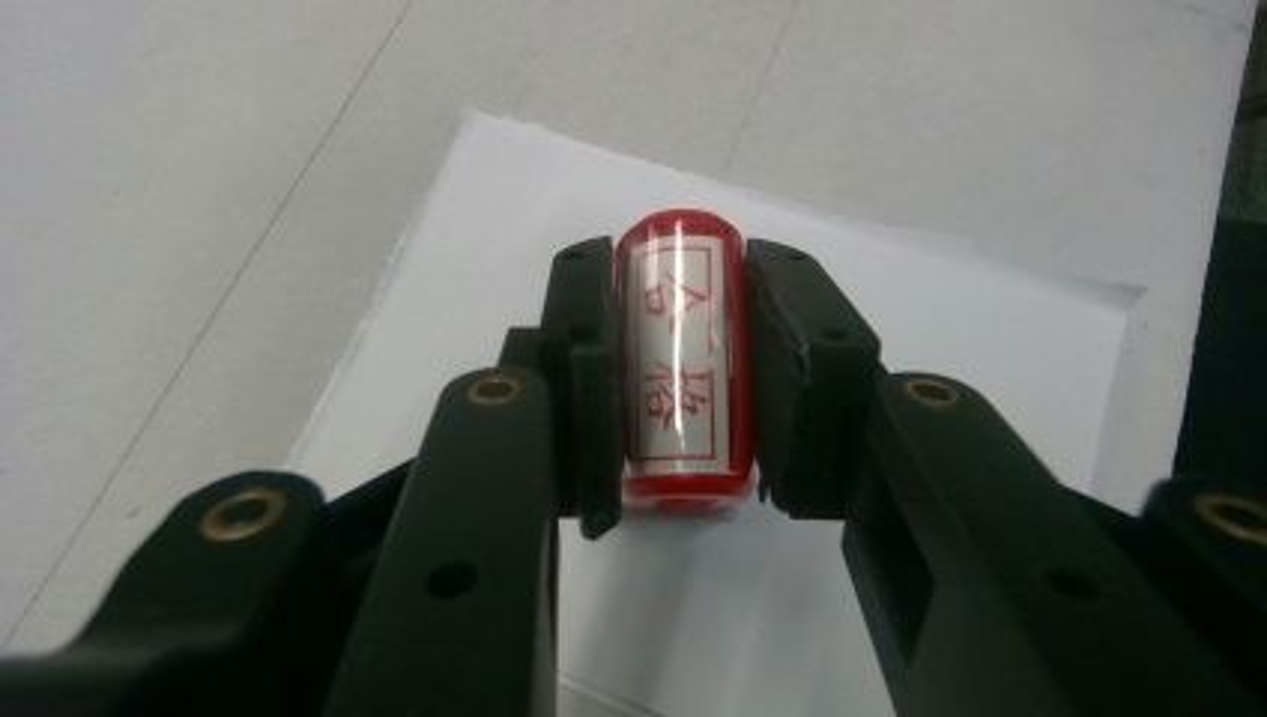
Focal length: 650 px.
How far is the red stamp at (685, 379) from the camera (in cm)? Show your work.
Actual size ≈ 4.7 cm
Opposite edges: (680, 210), (689, 508)
Apparent size = √((689 - 680)² + (508 - 210)²) = 298 px
Depth = focal length × actual size / apparent size = 650 × 4.7 / 298 = 10.3 cm
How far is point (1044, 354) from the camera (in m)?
0.137
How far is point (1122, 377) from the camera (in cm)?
13.6
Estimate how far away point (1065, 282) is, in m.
0.142
